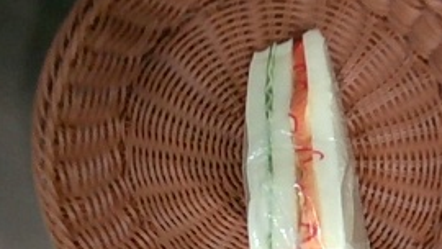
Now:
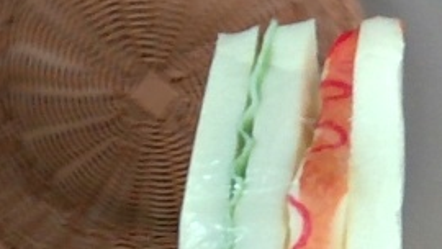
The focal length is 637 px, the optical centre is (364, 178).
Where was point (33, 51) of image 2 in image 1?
[179, 67]
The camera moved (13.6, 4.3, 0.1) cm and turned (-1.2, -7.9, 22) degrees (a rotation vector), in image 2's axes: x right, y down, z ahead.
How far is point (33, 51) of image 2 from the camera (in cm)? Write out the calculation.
Same point in image 1: (179, 67)
Lens distortion: small
Corrected for the turn = (179, 67) rotated by (1.2, 7.9, -22) degrees = (239, 116)
Shift in x = 239 − 33 = 206 px
Pixels from centre = 239 − 364 = -125 px
Depth = (focal length × move right − pixels from centre × move ahead) / shift = (637 × 13.6 − (-125) × 0.1) / 206 = (8663.2 − (-12.5)) / 206 = 8675.7 / 206 = 42.1 cm
